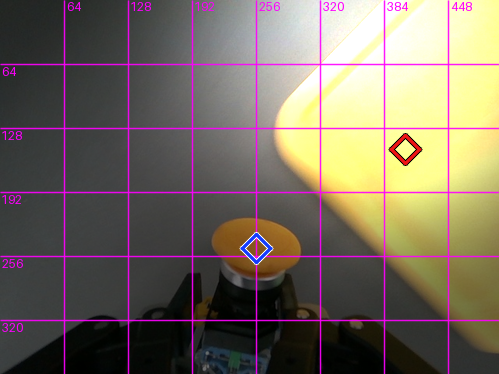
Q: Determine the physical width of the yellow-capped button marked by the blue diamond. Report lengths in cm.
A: Approx. 3.9 cm.
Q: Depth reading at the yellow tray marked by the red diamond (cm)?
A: Approx. 25.1 cm.
